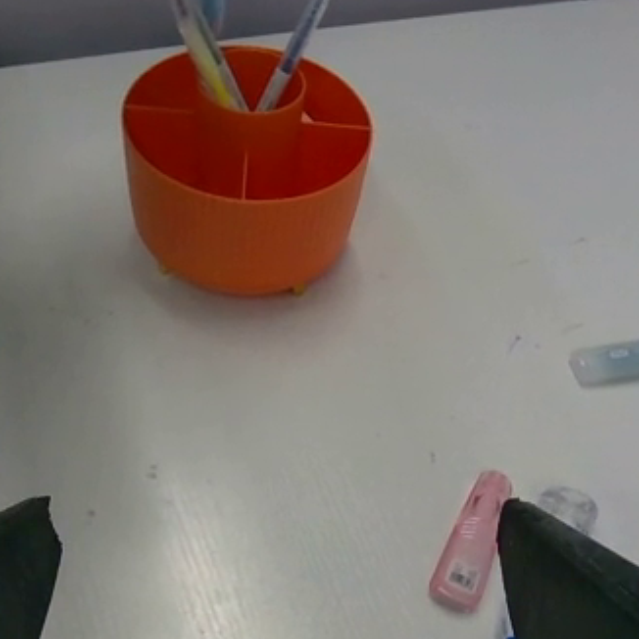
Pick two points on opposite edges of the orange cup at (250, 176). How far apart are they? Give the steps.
Real size ≈ 13.3 cm
Edges: (129, 171), (362, 182)
Size in pixels = sqrt((362 - 129)^2 + (182 - 171)^2) = 233 px
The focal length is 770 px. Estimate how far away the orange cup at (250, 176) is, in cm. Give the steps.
Distance = focal length * real size / size in pixels = 770 * 13.3 / 233 = 44.0 cm
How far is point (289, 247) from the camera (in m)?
0.448
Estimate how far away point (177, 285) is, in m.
0.501
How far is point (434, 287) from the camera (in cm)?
52.4
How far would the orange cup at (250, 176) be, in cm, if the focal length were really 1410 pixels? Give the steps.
Distance = focal length * real size / size in pixels = 1410 * 13.3 / 233 = 80.5 cm
